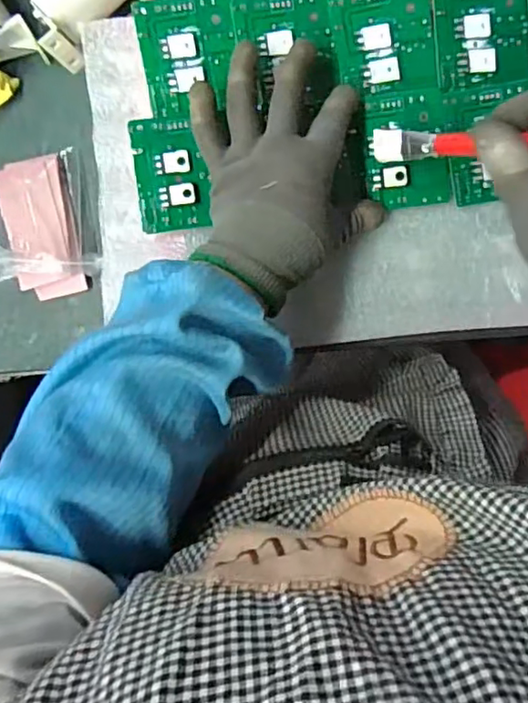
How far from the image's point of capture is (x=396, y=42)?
0.409 m

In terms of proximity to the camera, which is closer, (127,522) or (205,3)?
(127,522)

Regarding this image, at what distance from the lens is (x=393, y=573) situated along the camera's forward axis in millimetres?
232

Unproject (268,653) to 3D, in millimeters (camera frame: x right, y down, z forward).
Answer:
(3, 92, 200)

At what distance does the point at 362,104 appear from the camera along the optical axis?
411 mm

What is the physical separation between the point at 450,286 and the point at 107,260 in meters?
0.255

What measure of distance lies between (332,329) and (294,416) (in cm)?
6.7

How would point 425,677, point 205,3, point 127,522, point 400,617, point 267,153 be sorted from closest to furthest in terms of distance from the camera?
point 425,677
point 400,617
point 127,522
point 267,153
point 205,3

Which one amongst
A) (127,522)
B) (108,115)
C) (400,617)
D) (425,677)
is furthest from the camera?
(108,115)

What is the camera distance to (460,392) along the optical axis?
418mm

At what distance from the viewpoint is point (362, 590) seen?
0.224m

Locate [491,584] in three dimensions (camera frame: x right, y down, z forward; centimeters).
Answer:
(8.3, 8.2, 22.1)

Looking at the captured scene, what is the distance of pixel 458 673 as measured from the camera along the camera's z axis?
0.622ft

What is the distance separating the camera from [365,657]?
0.624 ft

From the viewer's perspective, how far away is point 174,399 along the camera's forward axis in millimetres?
331

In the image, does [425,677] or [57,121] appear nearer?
[425,677]

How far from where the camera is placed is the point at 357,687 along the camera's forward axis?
0.183 meters

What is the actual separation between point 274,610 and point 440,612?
0.181 ft

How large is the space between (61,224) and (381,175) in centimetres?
25.2

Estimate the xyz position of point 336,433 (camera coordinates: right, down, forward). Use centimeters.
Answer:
(4.7, 5.0, 38.3)

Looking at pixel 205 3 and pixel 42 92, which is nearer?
pixel 205 3

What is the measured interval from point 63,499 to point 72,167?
29.6cm

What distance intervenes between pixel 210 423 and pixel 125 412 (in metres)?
0.052
